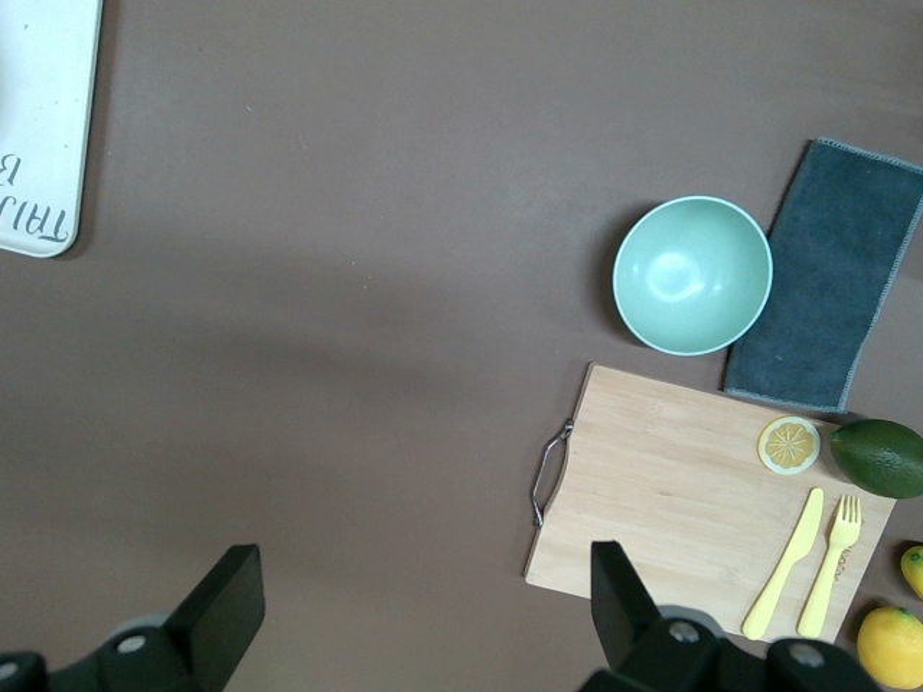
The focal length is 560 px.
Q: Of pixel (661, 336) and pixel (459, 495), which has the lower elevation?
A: pixel (459, 495)
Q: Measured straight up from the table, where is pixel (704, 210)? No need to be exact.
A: about 4 cm
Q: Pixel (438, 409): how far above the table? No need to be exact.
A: about 0 cm
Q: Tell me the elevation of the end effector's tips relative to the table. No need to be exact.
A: about 37 cm
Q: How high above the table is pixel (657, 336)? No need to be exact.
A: about 4 cm
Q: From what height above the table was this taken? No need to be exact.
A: about 52 cm
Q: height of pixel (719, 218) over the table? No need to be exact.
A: about 3 cm
